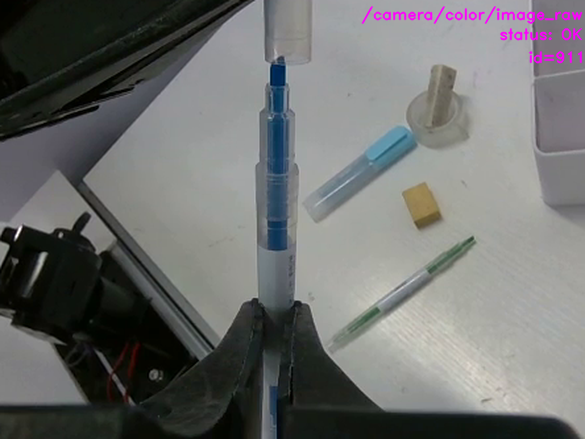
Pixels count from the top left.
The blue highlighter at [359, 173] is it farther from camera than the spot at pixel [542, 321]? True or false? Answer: True
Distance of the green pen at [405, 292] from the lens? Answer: 405mm
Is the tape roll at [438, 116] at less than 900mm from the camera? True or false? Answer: True
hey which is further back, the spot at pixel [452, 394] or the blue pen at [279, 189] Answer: The spot at pixel [452, 394]
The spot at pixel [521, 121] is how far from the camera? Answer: 437mm
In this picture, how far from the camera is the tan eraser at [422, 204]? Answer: 427mm
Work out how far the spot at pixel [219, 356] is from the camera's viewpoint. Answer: 100mm
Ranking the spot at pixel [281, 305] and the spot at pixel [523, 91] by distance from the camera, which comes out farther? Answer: The spot at pixel [523, 91]
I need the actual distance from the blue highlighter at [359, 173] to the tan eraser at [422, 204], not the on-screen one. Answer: 72mm
